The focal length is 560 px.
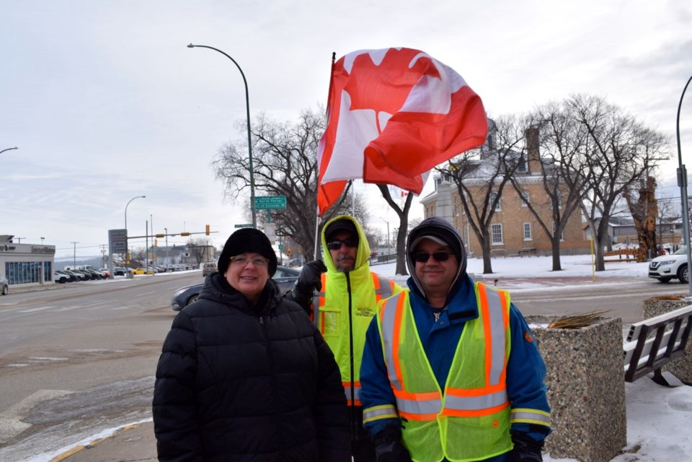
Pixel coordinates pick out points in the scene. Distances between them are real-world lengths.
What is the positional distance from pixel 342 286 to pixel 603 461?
2.41 meters

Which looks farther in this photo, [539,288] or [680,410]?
[539,288]

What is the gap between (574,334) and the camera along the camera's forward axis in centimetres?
390

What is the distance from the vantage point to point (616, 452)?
13.9 ft

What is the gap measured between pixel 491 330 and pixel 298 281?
1.43m

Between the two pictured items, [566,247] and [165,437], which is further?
[566,247]

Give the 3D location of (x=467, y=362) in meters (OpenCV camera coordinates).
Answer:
(0.50, 0.54, 2.27)

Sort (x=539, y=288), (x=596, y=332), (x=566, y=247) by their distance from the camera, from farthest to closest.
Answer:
(x=566, y=247) > (x=539, y=288) > (x=596, y=332)

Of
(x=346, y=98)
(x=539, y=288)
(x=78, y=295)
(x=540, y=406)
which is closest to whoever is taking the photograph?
(x=540, y=406)

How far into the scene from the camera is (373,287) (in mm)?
3486

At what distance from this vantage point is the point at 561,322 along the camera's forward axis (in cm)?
428

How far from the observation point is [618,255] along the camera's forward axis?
2208 inches

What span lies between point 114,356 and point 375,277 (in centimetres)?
835

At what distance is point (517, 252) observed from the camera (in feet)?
195

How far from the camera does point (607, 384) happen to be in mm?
4176

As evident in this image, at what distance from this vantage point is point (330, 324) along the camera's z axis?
3.40 metres

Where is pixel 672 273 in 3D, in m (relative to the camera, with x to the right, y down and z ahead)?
(12.21, 1.58, 20.80)

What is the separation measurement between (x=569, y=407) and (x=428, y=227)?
226 centimetres

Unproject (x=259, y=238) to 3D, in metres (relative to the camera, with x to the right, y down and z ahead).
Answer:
(-0.42, 0.04, 2.73)

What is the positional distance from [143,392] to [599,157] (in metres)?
30.5

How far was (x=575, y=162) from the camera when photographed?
3306 centimetres

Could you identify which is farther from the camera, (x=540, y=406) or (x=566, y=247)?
(x=566, y=247)

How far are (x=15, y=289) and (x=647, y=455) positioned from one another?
52.5m
